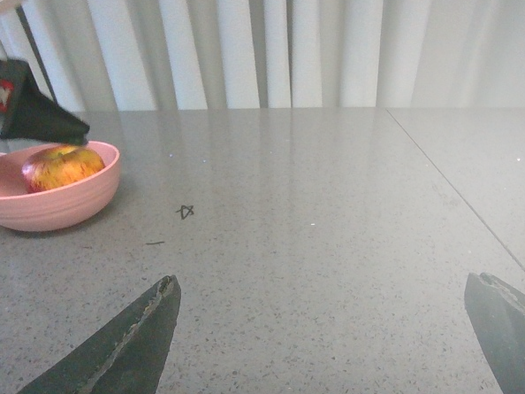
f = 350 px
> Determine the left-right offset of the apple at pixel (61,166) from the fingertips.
Left: 22.0 cm.
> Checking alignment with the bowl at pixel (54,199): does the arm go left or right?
Left.
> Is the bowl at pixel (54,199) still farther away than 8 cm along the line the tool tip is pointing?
Yes.
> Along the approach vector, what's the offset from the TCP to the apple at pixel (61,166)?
22.8 cm.
